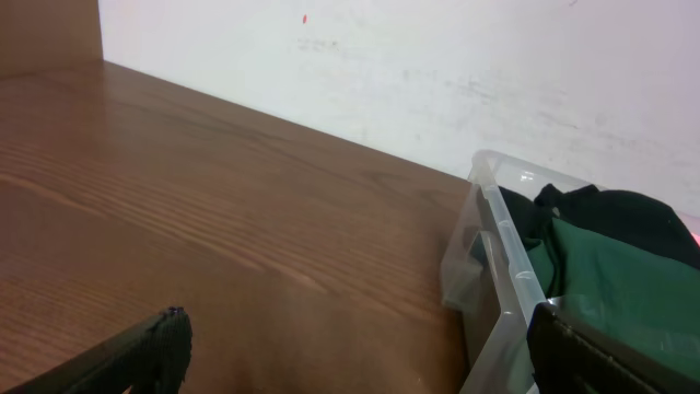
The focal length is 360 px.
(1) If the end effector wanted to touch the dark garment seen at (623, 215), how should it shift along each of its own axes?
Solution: Right: 9.1 in, then down: 2.8 in, then forward: 7.5 in.
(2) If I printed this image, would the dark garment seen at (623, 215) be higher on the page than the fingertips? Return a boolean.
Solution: True.
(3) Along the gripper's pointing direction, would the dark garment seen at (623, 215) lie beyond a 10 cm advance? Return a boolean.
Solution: True
